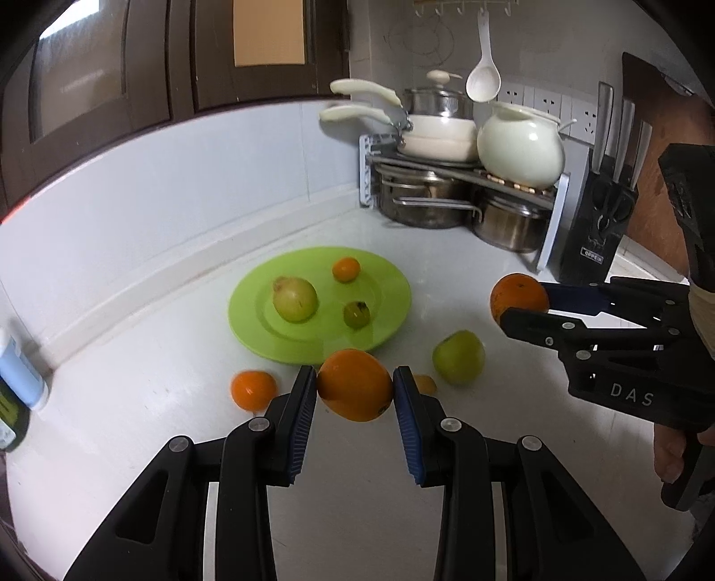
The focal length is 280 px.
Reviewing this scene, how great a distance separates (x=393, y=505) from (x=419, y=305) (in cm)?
23.2

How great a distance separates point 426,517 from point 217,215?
476mm

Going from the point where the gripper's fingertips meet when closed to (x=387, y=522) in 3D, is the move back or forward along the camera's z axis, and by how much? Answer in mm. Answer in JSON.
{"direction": "forward", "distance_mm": 18}

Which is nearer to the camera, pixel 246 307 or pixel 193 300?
pixel 246 307

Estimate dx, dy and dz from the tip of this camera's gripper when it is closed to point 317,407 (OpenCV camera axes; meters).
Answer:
(-0.032, 0.058, 0.100)

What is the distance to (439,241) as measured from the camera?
47.0 centimetres

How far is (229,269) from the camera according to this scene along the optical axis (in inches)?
16.44

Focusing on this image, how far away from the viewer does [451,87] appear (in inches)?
15.44

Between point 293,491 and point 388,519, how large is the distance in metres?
0.074

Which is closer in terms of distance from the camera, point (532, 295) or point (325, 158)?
point (532, 295)

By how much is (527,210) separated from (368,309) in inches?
13.23

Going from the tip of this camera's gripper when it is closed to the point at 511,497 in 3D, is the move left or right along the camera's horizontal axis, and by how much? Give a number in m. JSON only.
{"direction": "right", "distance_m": 0.043}

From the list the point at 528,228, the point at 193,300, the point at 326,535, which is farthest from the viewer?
the point at 528,228

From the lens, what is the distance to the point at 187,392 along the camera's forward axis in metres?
0.236

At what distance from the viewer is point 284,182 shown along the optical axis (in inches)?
17.99

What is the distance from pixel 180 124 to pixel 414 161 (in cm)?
39.7

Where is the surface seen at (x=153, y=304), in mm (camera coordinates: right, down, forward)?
(-318, 3, 351)

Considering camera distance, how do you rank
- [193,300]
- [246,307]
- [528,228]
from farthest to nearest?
[528,228] → [193,300] → [246,307]

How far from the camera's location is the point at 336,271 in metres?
0.352

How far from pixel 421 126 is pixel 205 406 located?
0.529m

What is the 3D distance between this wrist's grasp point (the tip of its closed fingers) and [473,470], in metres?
0.082

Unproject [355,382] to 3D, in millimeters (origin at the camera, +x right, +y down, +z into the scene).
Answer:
(0, 33, 110)

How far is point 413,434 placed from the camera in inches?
2.98

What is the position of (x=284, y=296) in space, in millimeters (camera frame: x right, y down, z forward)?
(-74, -7, 284)

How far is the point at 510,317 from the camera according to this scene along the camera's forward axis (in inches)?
5.56

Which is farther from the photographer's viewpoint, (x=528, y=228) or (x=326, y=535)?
(x=528, y=228)

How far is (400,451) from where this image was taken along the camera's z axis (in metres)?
0.196
